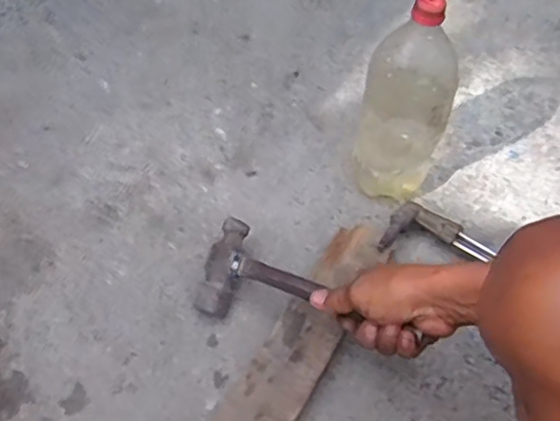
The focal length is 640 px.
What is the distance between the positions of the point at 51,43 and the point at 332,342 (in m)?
0.62

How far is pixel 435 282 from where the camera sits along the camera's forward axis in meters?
0.54

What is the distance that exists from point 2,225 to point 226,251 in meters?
0.29

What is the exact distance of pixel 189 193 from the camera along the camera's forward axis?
819 millimetres

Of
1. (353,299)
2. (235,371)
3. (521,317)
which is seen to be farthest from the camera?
(235,371)

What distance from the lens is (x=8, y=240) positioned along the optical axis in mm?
779

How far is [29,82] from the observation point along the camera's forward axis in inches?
35.80

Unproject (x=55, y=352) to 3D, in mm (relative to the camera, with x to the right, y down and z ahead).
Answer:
(-243, 150, 712)

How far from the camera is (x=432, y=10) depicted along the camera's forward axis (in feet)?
1.89

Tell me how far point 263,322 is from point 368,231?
0.535ft

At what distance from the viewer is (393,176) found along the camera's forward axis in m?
0.78

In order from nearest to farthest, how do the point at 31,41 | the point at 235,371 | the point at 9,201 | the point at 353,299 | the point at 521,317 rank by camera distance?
the point at 521,317 → the point at 353,299 → the point at 235,371 → the point at 9,201 → the point at 31,41

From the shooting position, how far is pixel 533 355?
13.11 inches

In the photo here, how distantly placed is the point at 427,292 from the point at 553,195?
37.8 cm

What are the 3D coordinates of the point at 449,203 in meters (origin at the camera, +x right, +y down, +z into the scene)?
(0.217, -0.012, 0.821)

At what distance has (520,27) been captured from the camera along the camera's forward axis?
99.0 cm

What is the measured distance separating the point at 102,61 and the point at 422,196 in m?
0.51

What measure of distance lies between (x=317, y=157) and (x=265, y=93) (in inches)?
5.25

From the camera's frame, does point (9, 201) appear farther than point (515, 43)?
No

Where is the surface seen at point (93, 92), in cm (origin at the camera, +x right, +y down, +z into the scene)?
(-26.8, -17.1, 90.3)

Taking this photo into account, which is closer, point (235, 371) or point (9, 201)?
point (235, 371)

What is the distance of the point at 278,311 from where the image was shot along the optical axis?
29.26 inches

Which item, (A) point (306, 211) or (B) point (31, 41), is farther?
(B) point (31, 41)
